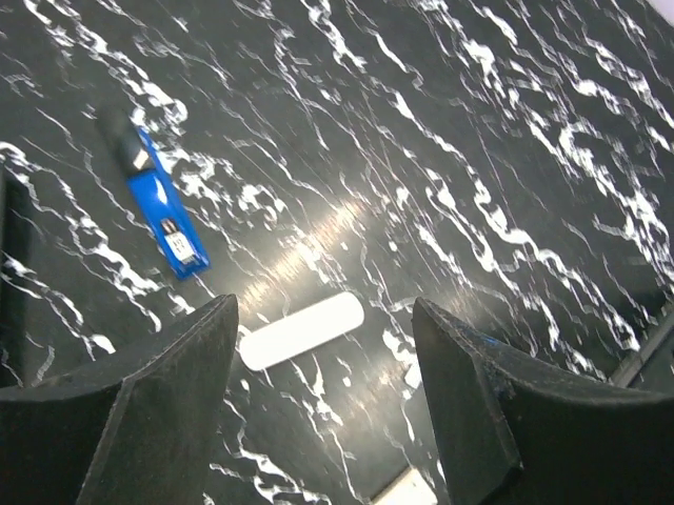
How far off is the point at (22,105) from whoever took this picture?
Approx. 0.375 meters
Give the depth of the point at (520,92) relative to the camera.
Approx. 0.474 meters
depth of the point at (173,83)
Approx. 0.404 meters
What is the distance between the camera and the point at (228,113)?
Approx. 0.408 meters
Depth check: which is nearer the camera, the point at (120,297) or the point at (365,133)?
The point at (120,297)
How far apart are the point at (333,143) and the point at (173,83) in real space, point to point?
Approx. 0.168 meters
How far is the point at (333,143) from where the picture was taken?
Approx. 0.420 meters
